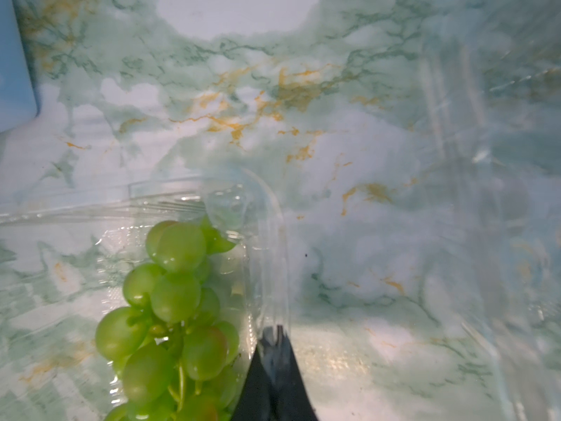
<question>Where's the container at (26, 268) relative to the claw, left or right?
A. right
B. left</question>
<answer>B</answer>
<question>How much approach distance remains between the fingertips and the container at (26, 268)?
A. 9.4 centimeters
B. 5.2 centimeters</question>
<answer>B</answer>
